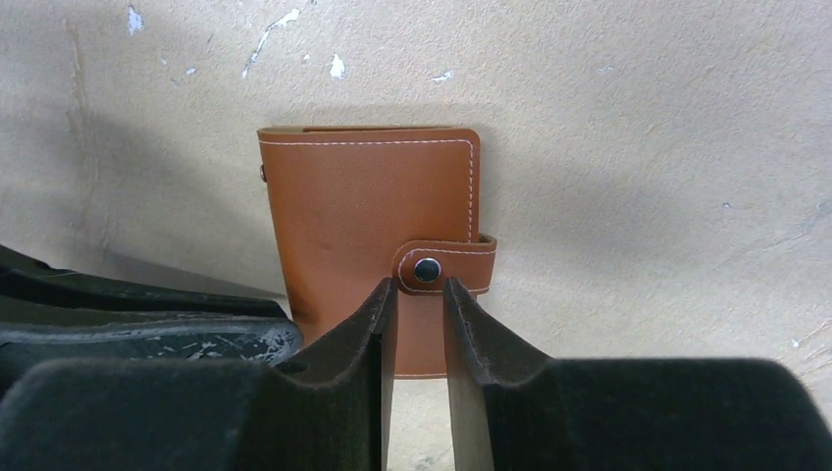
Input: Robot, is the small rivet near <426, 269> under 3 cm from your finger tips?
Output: yes
